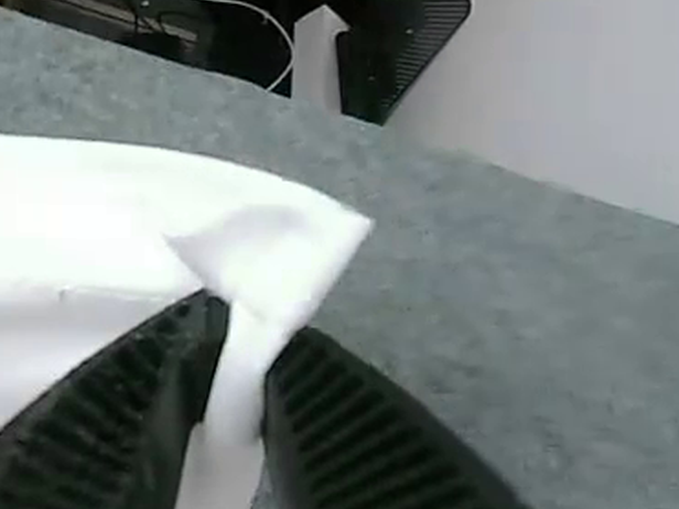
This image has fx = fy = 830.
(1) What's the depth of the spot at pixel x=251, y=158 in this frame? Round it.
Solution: Approximately 37 cm
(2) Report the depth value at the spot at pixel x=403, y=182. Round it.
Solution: Approximately 40 cm
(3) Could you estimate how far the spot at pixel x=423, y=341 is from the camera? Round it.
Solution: Approximately 37 cm
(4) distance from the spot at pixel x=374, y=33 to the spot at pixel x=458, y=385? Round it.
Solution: Approximately 75 cm
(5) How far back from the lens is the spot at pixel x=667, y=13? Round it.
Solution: Approximately 63 cm
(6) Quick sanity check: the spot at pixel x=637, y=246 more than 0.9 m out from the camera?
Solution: No
